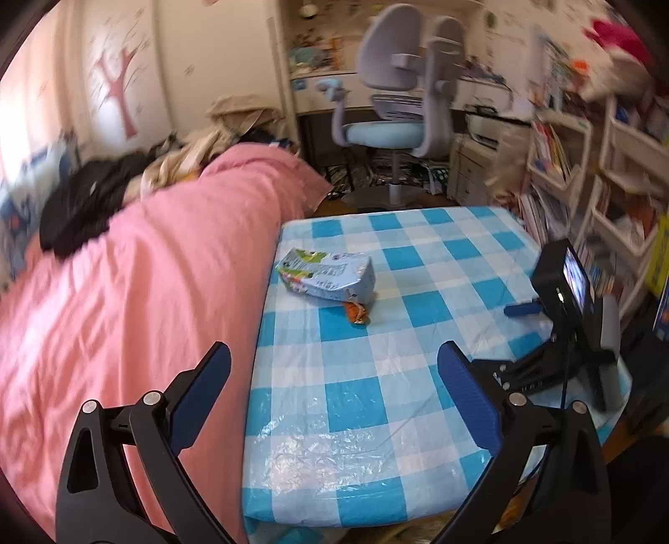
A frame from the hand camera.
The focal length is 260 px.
Taking depth into account, what's the distance between the desk chair located at x=397, y=105 and the worktop located at x=376, y=402 in cm? Just the number.
79.1

What distance is the orange wrapper located at x=356, y=312 from the camera at in cm? Just the number.
30.4

In this picture, how far from the camera is the pink duvet located at x=138, y=293 in cm? Just the number.
29.9

Say the depth of the worktop located at x=376, y=402. In cm, please. Just the number.
22.9

Of the squashed drink carton located at x=325, y=274 and the desk chair located at x=397, y=105, which one is farther from the camera?
desk chair

Which one is closer to the lens, the point at x=522, y=346 or the point at x=187, y=235, in this image?
point at x=522, y=346

From where this photo was taken, how far away is the point at x=356, y=362 in cm? Just the number.
26.8

ok so the point at x=216, y=225 and the point at x=205, y=366, which one is further away from the camera in this shot
point at x=216, y=225

